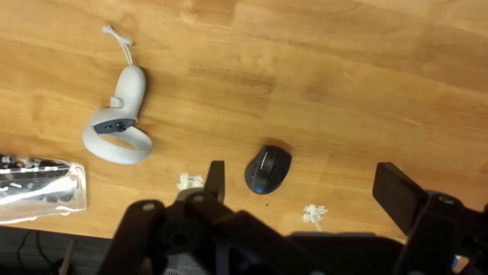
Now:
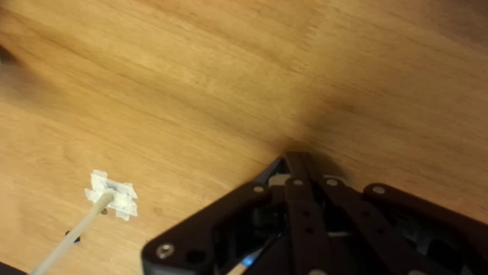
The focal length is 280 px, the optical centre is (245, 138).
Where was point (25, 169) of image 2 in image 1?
[146, 184]
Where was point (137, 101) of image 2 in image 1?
[205, 142]
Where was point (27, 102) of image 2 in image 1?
[152, 153]
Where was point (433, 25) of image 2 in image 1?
[306, 102]
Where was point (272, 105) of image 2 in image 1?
[259, 134]
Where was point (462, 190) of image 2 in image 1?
[331, 150]
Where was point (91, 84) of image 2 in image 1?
[184, 140]
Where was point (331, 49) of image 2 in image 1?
[276, 113]
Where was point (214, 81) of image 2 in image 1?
[236, 130]
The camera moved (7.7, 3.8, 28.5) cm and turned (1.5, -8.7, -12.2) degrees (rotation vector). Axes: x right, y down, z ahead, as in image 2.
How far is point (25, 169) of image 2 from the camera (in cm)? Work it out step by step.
Same point in image 1: (146, 184)
Lens distortion: small
Without the rotation = (146, 184) rotated by (-1.5, 8.7, 12.2) degrees = (183, 173)
Disparity in x = 183 - 25 = 158 px
Pixels from centre = 183 - 245 = -62 px
Depth = (focal length * move right - pixels from centre * move ahead) / disparity = (280 * 7.7 - (-62) * 28.5) / 158 = (2156 - (-1767)) / 158 = 3923 / 158 = 24.8 cm
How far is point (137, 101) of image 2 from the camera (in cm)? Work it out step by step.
Same point in image 1: (205, 142)
Lens distortion: small
Without the rotation = (205, 142) rotated by (-1.5, 8.7, 12.2) degrees = (247, 145)
Disparity in x = 247 - 137 = 110 px
Pixels from centre = 247 - 245 = 2 px
Depth = (focal length * move right - pixels from centre * move ahead) / disparity = (280 * 7.7 - 2 * 28.5) / 110 = (2156 - 57) / 110 = 2099 / 110 = 19.1 cm
